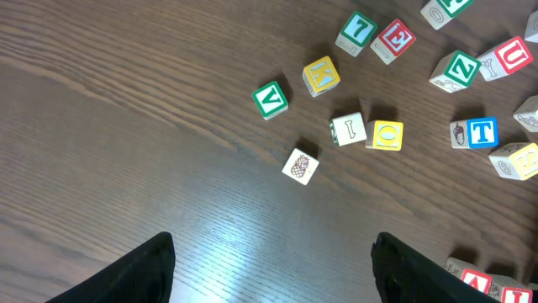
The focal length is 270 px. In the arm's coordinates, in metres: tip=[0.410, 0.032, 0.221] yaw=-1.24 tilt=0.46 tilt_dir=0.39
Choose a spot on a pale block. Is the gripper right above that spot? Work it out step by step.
Pale block: pixel (301, 164)
Spot straight below the gripper: (276, 181)
Offset right in the image ≈ 0.026 m
Offset up in the image ≈ 0.022 m
Image right, in the arm's axes = (cos(yaw), sin(yaw)) = (cos(-1.24), sin(-1.24)) = (0.325, -0.946)
Image up, in the arm's axes = (-sin(yaw), cos(yaw)) = (0.946, 0.325)
Move = offset right × image right + offset up × image up = 0.026 × (0.325, -0.946) + 0.022 × (0.946, 0.325) = (0.029, -0.017) m
Goal = tip + move = (0.410, 0.032) + (0.029, -0.017) = (0.439, 0.015) m
Distance to move = √(0.029² + (-0.017)²) = 0.034 m
Lined up (within 0.02 m)? 0.034 ≥ 0.02, so no
